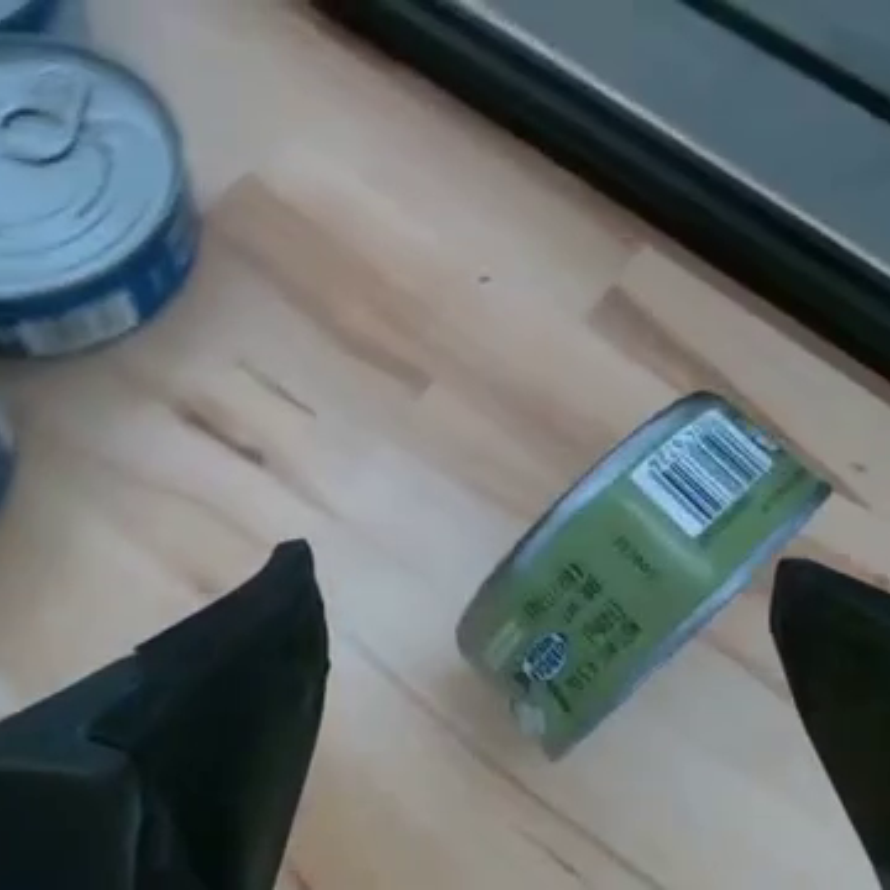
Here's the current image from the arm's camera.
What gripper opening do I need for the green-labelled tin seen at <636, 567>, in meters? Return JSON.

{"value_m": 0.034}

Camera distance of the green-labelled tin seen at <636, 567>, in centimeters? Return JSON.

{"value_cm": 14.4}

